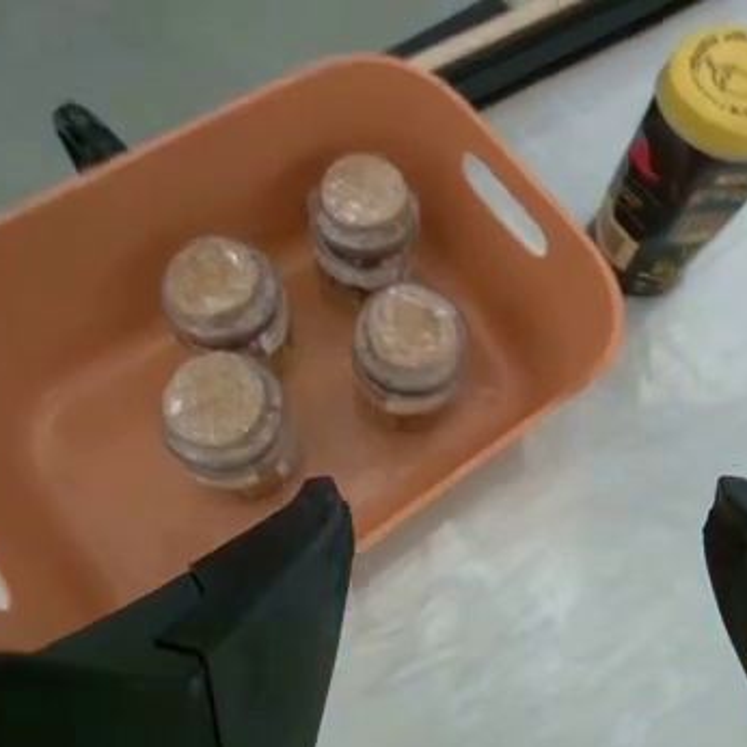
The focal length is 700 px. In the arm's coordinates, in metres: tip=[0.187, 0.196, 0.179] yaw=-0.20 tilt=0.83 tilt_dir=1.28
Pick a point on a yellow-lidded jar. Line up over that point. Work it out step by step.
Yellow-lidded jar: at (730, 106)
Spot straight below the gripper: (447, 655)
Gap right in the picture ≈ 0.081 m
Gap up in the picture ≈ 0.151 m
Picture right, in the arm's axes = (cos(yaw), sin(yaw)) = (cos(-0.20), sin(-0.20)) = (0.980, -0.199)
Picture up, in the arm's axes = (-sin(yaw), cos(yaw)) = (0.199, 0.980)
Move = gap right × picture right + gap up × picture up = 0.081 × (0.980, -0.199) + 0.151 × (0.199, 0.980) = (0.109, 0.132) m
New position = tip + move = (0.187, 0.196) + (0.109, 0.132) = (0.296, 0.328) m
Length of the move = √(0.109² + 0.132²) = 0.171 m
Lined up to begin with (within 0.02 m)? 0.171 ≥ 0.02, so no
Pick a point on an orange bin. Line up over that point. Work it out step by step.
Orange bin: at (7, 357)
Spot straight below the gripper: (447, 655)
Gap right in the picture ≈ -0.158 m
Gap up in the picture ≈ 0.089 m
Picture right, in the arm's axes = (cos(yaw), sin(yaw)) = (cos(-0.20), sin(-0.20)) = (0.980, -0.199)
Picture up, in the arm's axes = (-sin(yaw), cos(yaw)) = (0.199, 0.980)
Move = gap right × picture right + gap up × picture up = -0.158 × (0.980, -0.199) + 0.089 × (0.199, 0.980) = (-0.137, 0.119) m
New position = tip + move = (0.187, 0.196) + (-0.137, 0.119) = (0.050, 0.315) m
Length of the move = √((-0.137)² + 0.119²) = 0.181 m
Lined up to begin with (within 0.02 m)? 0.181 ≥ 0.02, so no
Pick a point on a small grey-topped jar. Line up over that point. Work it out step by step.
Small grey-topped jar: at (223, 290)
Spot straight below the gripper: (447, 655)
Gap right in the picture ≈ -0.080 m
Gap up in the picture ≈ 0.102 m
Picture right, in the arm's axes = (cos(yaw), sin(yaw)) = (cos(-0.20), sin(-0.20)) = (0.980, -0.199)
Picture up, in the arm's axes = (-sin(yaw), cos(yaw)) = (0.199, 0.980)
Move = gap right × picture right + gap up × picture up = -0.080 × (0.980, -0.199) + 0.102 × (0.199, 0.980) = (-0.058, 0.116) m
New position = tip + move = (0.187, 0.196) + (-0.058, 0.116) = (0.129, 0.312) m
Length of the move = √((-0.058)² + 0.116²) = 0.130 m
Lined up to begin with (within 0.02 m)? 0.130 ≥ 0.02, so no
